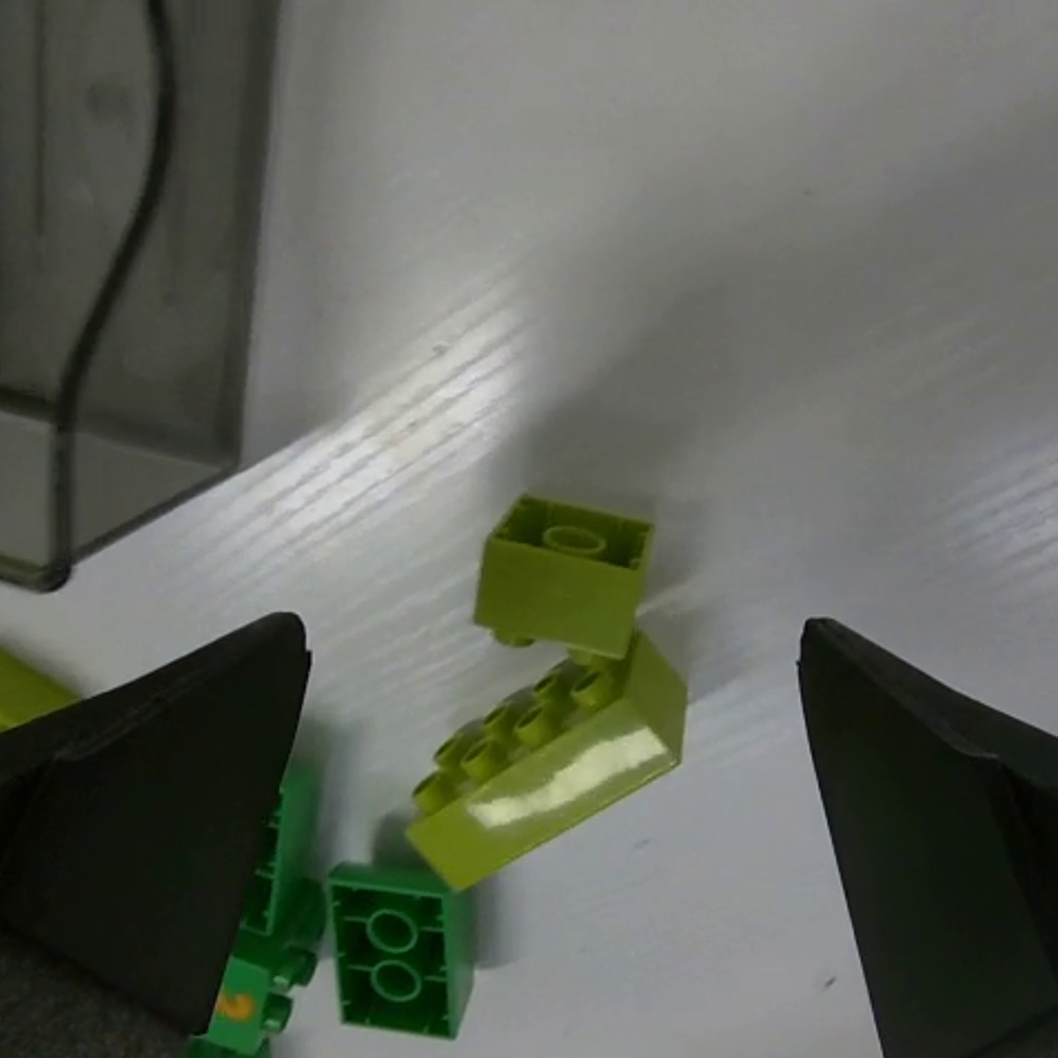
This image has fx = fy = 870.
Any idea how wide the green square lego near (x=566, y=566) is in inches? 1.3
